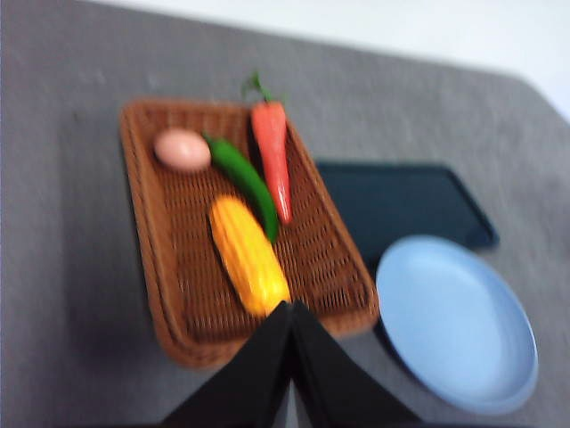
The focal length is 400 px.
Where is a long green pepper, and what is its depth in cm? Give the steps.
Location: (228, 158)
Endpoints: (238, 188), (258, 174)
Size in the image = √((258 - 238)² + (188 - 174)²) = 24 px
Physical size ≈ 2.8 cm
Distance from the camera = focal length · physical size / size in the image = 400 · 2.8 / 24 = 46.7 cm
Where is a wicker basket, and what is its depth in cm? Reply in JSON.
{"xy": [202, 325], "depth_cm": 35.6}
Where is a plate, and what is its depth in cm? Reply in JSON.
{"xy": [458, 325], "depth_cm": 46.9}
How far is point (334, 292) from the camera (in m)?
0.398
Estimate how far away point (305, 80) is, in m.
0.684
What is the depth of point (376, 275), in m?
0.469
